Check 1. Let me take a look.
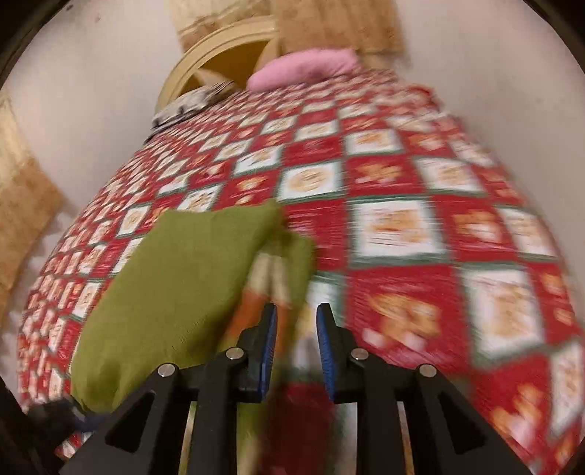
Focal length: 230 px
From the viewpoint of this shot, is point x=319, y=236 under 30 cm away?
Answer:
yes
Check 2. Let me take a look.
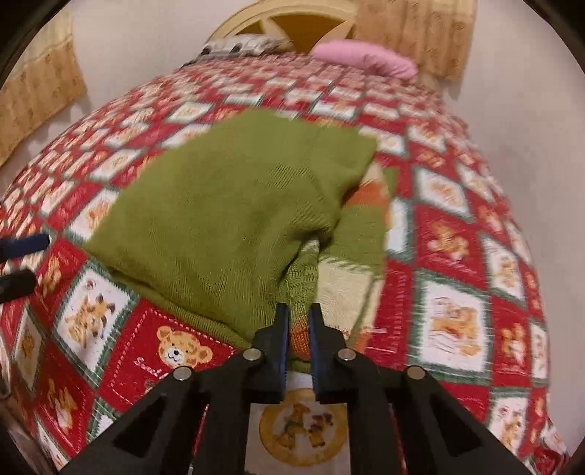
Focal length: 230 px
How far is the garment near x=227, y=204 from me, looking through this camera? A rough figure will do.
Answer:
14 cm
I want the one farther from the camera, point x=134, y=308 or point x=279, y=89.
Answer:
point x=279, y=89
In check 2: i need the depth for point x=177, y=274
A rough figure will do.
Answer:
12 cm
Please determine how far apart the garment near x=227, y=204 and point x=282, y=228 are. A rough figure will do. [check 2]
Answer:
4 cm
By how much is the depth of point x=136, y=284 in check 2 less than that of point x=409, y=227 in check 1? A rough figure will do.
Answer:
6 cm
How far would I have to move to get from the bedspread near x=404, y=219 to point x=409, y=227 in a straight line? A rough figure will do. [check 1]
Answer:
1 cm
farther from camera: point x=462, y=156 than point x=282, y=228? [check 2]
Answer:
yes
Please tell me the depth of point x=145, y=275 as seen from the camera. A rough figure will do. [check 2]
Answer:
13 cm
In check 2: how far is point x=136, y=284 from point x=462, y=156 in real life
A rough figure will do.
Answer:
54 cm
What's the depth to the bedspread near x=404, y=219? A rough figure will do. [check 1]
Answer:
20 cm
